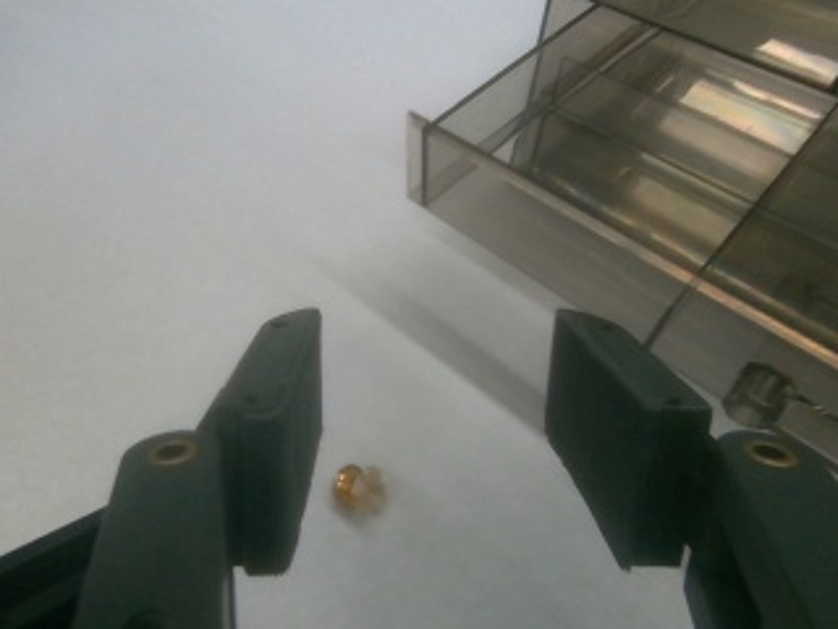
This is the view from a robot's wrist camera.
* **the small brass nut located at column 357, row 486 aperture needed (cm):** 1.4
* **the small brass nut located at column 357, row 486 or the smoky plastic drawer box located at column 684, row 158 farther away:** smoky plastic drawer box
